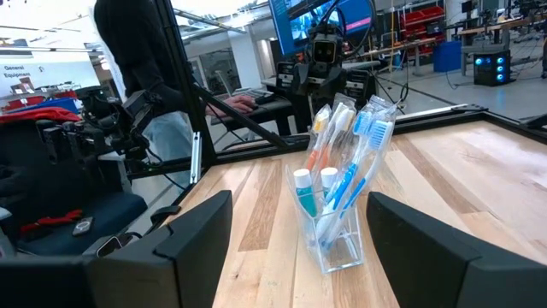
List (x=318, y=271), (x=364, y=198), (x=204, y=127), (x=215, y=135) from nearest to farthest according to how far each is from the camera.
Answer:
(x=318, y=271) < (x=364, y=198) < (x=204, y=127) < (x=215, y=135)

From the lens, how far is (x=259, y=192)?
58.3 cm

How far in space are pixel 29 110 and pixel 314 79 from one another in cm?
165.7

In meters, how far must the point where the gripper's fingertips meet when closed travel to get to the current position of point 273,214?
0.39

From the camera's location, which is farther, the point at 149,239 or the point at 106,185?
the point at 106,185

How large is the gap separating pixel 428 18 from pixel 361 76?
18.748 ft

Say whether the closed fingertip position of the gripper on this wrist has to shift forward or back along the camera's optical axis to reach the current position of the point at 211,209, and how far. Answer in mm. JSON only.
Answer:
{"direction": "back", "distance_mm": 24}

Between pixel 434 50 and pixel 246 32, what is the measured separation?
3.68 m

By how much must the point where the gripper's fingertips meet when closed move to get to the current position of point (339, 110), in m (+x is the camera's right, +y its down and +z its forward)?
(0.082, -0.080, 0.280)

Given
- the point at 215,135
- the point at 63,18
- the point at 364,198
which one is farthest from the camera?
the point at 63,18

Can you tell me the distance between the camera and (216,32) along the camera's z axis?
4839 millimetres

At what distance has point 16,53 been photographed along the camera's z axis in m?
4.04

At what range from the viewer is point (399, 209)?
8.7 cm

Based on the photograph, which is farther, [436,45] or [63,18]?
[436,45]

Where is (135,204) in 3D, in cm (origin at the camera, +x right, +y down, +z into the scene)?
(-74.9, 27.1, 148.9)

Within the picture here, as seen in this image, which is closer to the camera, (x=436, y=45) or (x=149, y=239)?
(x=149, y=239)

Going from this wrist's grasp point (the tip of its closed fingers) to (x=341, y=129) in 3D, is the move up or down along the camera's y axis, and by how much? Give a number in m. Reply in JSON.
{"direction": "up", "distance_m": 0.053}

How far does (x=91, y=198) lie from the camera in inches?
62.30

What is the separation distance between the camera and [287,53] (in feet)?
5.07

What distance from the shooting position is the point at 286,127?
123.9cm

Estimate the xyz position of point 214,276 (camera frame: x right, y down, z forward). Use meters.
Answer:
(-0.018, 0.038, 0.085)

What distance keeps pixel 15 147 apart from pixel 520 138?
195.0cm

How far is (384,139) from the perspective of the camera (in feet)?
0.86

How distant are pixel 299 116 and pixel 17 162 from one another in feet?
4.54

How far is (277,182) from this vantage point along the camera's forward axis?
605 millimetres

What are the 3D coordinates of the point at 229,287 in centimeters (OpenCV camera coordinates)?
(-5.6, 16.6, 34.5)

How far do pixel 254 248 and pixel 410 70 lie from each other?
630.7cm
